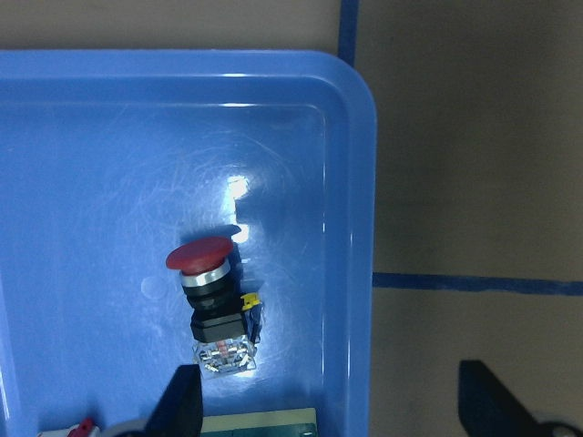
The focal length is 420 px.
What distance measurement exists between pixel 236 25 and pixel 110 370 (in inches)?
8.93

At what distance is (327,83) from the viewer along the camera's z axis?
0.212 meters

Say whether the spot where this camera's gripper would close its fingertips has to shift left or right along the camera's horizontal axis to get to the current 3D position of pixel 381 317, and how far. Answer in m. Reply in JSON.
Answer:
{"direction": "right", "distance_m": 0.043}

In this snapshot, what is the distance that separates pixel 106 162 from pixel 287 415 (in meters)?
0.195

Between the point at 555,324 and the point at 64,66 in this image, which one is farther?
the point at 555,324

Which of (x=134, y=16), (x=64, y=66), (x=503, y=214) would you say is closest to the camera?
(x=64, y=66)

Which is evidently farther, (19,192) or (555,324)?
(555,324)

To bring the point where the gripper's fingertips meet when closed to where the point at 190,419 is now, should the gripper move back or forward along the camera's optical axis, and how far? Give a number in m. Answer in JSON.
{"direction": "back", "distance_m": 0.030}

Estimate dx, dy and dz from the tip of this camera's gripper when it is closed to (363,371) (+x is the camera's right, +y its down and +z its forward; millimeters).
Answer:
(27, 30, 84)

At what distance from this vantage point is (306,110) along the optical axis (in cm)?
24.1

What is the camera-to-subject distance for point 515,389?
0.281 meters

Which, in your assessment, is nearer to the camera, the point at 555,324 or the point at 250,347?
the point at 250,347

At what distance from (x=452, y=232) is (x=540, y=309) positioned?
0.260ft

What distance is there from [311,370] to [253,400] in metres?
0.043

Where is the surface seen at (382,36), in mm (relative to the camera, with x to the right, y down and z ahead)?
(49, -103, 237)

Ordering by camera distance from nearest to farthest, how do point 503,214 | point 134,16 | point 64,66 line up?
point 64,66 → point 134,16 → point 503,214

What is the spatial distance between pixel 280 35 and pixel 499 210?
0.166 metres

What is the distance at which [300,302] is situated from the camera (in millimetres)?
265

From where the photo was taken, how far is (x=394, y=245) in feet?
0.855

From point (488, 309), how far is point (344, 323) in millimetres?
99

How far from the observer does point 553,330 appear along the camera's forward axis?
0.273 metres

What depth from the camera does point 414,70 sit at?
0.790ft

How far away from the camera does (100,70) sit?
0.209m

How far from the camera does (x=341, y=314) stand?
0.810 ft

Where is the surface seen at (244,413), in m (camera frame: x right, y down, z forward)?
(-0.033, 0.128, 0.278)

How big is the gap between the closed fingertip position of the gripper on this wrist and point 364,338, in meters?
0.085

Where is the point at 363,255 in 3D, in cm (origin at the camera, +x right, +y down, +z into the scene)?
(3.8, 1.9, 23.2)
